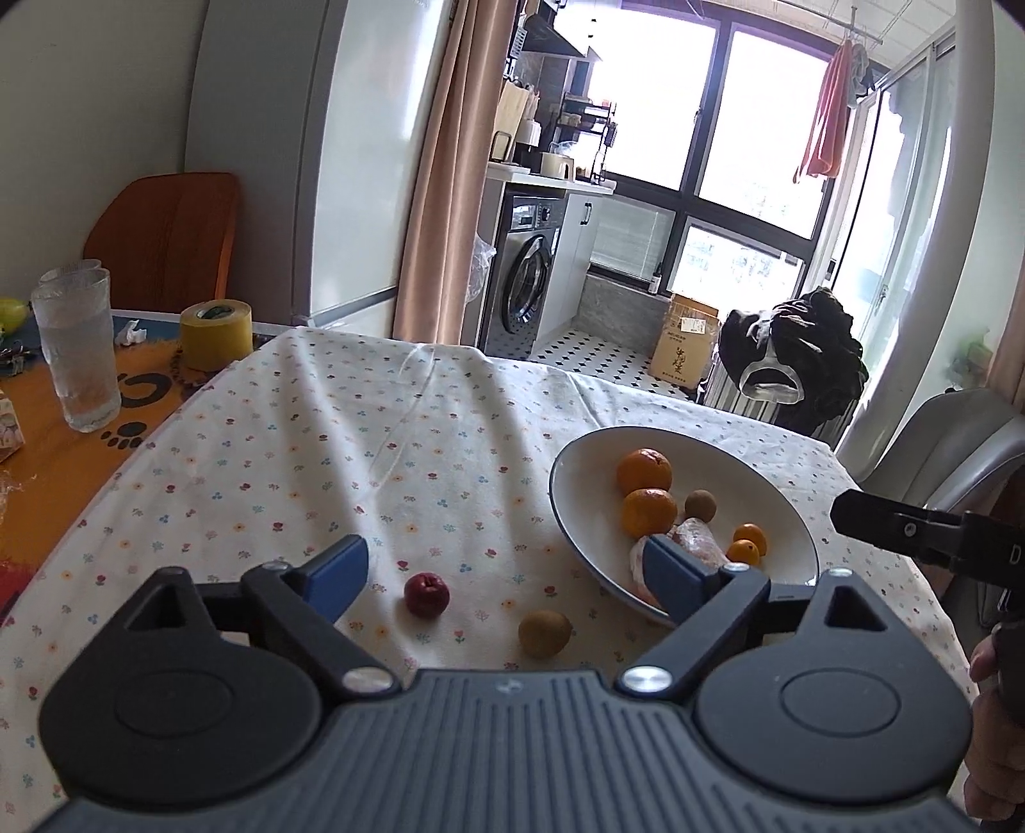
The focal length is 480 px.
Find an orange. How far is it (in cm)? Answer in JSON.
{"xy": [649, 510], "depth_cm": 29.9}
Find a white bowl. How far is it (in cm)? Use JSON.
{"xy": [582, 487], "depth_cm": 32.8}
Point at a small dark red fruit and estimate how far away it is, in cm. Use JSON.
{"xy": [425, 594], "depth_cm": 23.2}
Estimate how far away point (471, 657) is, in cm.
22.2
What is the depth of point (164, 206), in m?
0.778
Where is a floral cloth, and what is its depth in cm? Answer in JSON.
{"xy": [425, 449], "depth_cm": 36.4}
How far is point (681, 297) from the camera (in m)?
2.415
